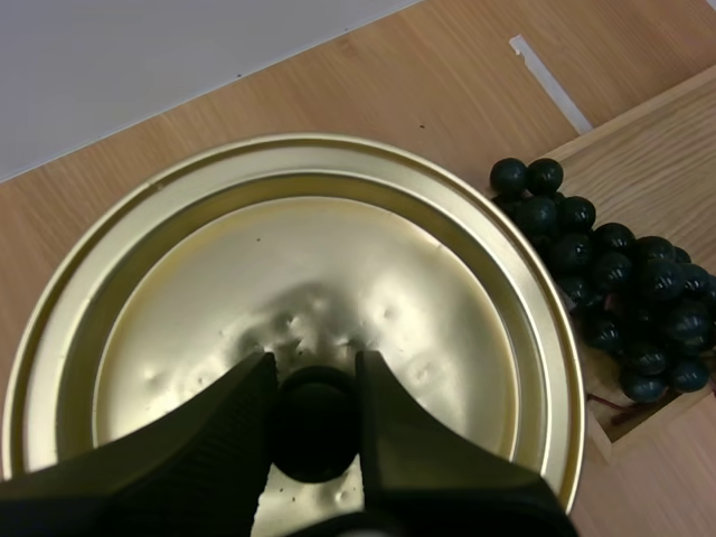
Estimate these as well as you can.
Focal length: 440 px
Pixel (616,427) is how far from the camera? Don't use digits.
twenty-four centimetres
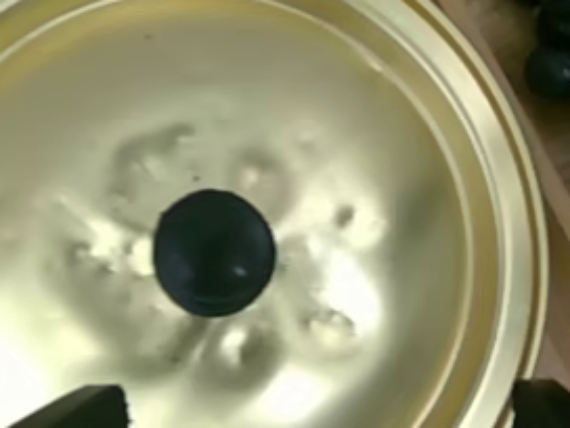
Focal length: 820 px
Pixel (281,393) is how far from the camera? Don't use digits.
nineteen centimetres
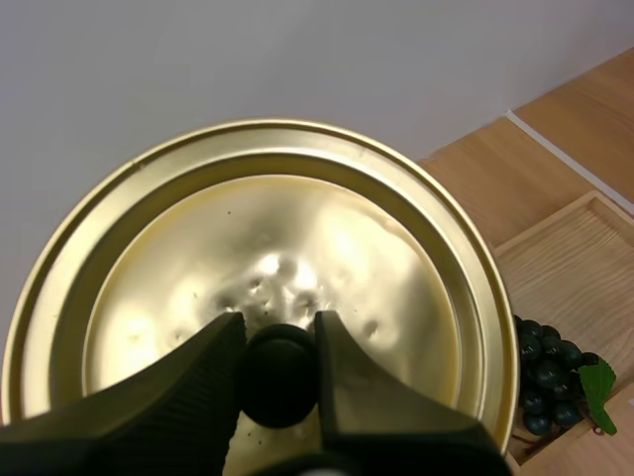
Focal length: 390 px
Pixel (298,46) is how far from the camera? Don't use digits.
twenty-seven centimetres
